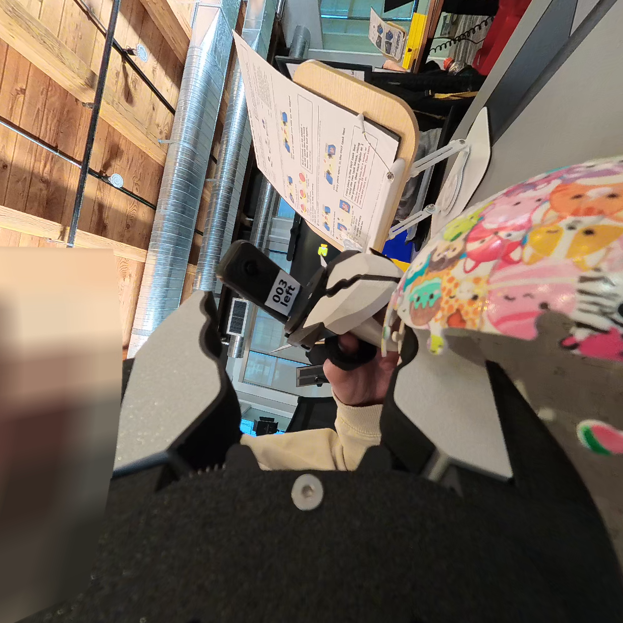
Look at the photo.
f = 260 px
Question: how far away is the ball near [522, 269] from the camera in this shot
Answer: Approximately 2.3 in

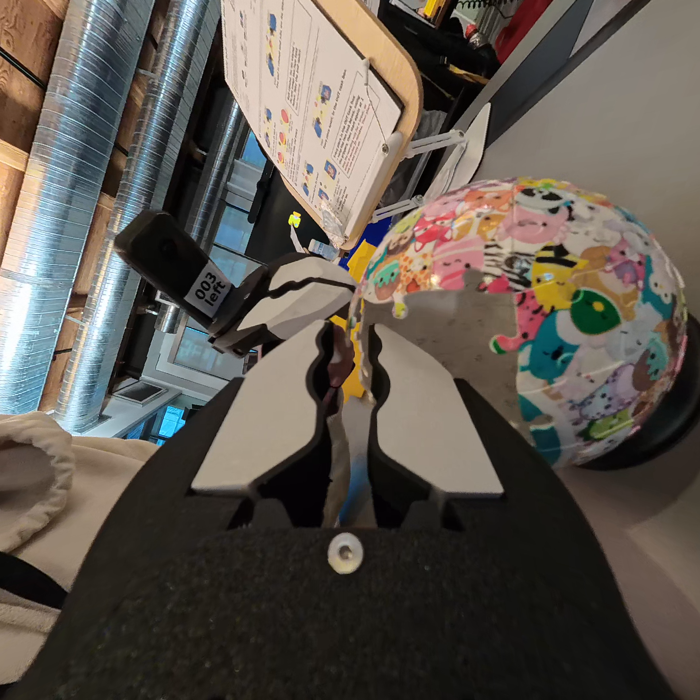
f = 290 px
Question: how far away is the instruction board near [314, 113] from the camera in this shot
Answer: Approximately 18.0 in

